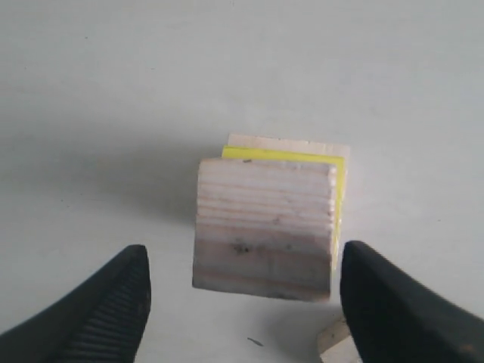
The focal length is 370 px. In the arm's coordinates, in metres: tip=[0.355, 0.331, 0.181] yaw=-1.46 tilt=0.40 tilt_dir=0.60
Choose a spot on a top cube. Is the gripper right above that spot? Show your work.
Top cube: pixel (264, 228)
Where the gripper would land: (251, 261)
Offset right in the image ≈ 0.004 m
Offset up in the image ≈ 0.012 m
Image right, in the arm's axes = (cos(yaw), sin(yaw)) = (cos(-1.46), sin(-1.46)) = (0.111, -0.994)
Image up, in the arm's axes = (-sin(yaw), cos(yaw)) = (0.994, 0.111)
Move = offset right · image right + offset up · image up = 0.004 · (0.111, -0.994) + 0.012 · (0.994, 0.111) = (0.012, -0.003) m
New position = tip + move = (0.355, 0.331) + (0.012, -0.003) = (0.367, 0.328) m
Distance to move = √(0.012² + (-0.003)²) = 0.012 m
Lined up (within 0.02 m)? 0.012 < 0.02, so yes
